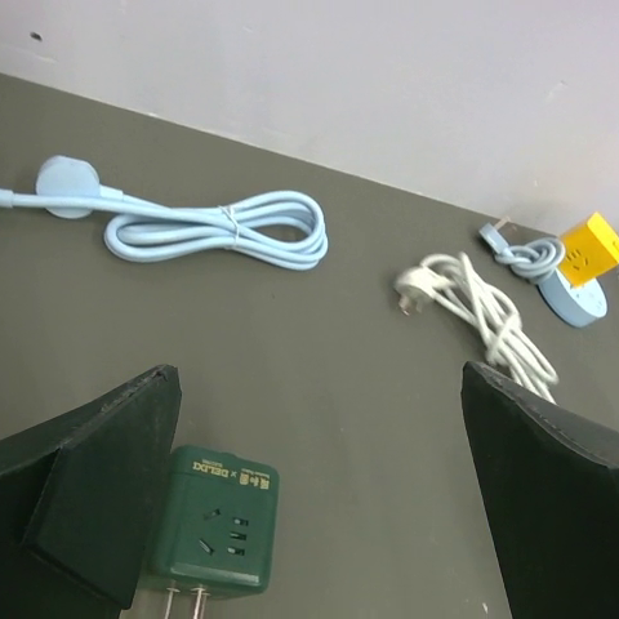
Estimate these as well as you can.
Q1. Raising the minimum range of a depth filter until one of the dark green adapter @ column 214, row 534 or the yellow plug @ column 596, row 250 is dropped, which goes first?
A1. the dark green adapter

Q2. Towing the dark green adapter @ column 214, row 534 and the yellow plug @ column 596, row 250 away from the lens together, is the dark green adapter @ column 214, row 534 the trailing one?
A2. yes

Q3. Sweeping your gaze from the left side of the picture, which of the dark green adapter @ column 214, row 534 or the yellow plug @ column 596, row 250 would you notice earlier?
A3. the dark green adapter

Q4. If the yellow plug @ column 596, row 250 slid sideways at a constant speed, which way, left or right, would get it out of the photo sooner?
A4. right

